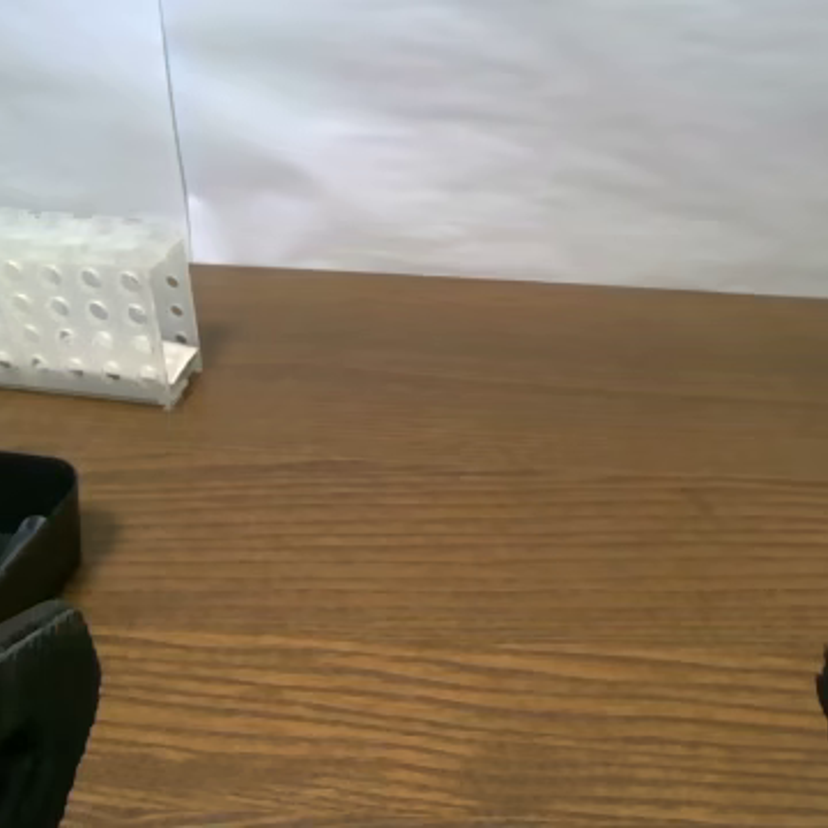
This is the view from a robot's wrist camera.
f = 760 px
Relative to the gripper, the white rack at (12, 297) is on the left.
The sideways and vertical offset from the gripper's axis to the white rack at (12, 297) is 0.262m left and 0.068m down.
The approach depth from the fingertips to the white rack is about 0.334m.
